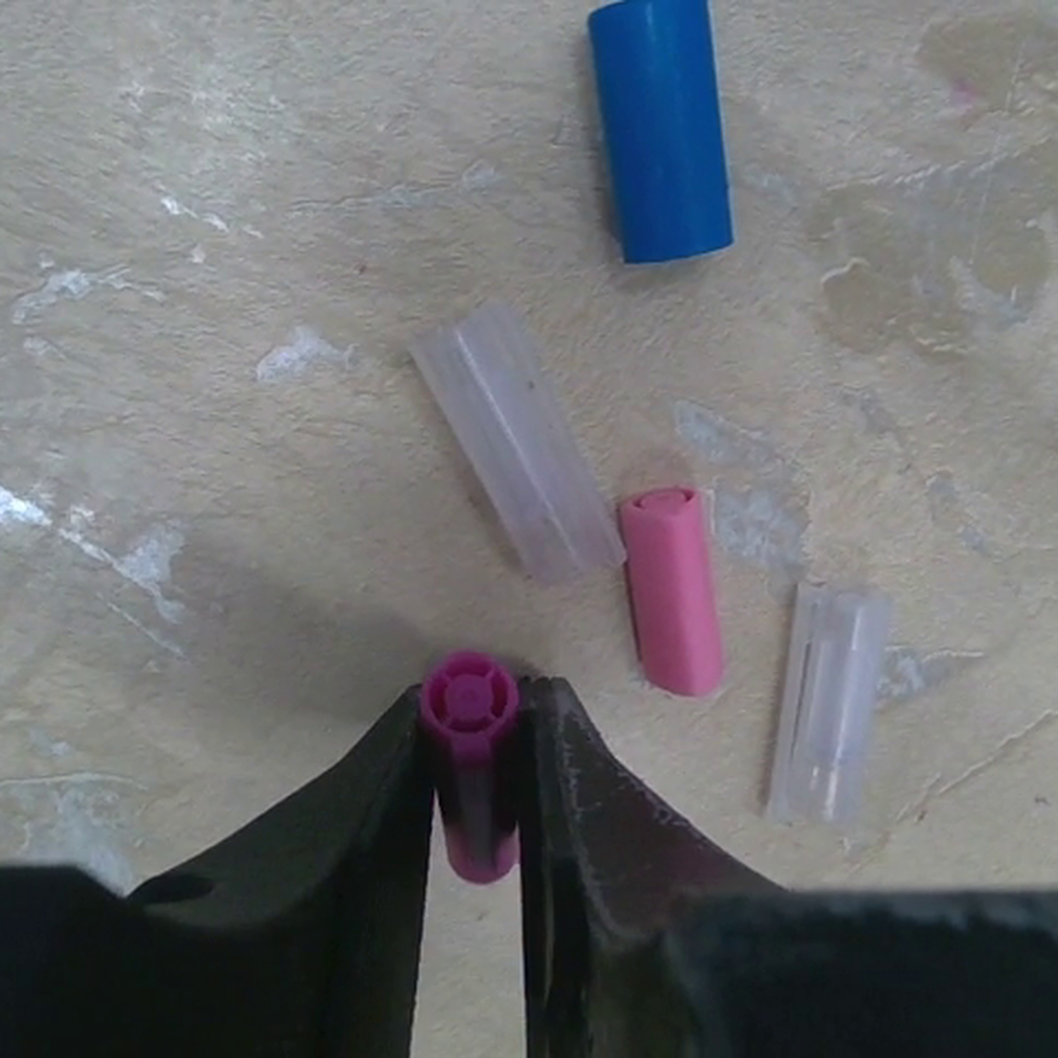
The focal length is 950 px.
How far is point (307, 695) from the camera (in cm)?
14.8
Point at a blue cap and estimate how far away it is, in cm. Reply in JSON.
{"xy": [660, 126], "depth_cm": 11.6}
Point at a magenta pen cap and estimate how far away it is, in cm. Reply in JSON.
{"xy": [477, 761], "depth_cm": 12.2}
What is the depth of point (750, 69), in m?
0.128
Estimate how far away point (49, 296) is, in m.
0.124
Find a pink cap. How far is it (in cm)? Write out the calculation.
Location: (671, 589)
Edges: (658, 487), (684, 695)
Apparent span = √((684 - 658)² + (695 - 487)²) = 210 px
True span ≈ 3.3 cm
Depth = focal length × true span / apparent span = 950 × 3.3 / 210 = 14.9 cm
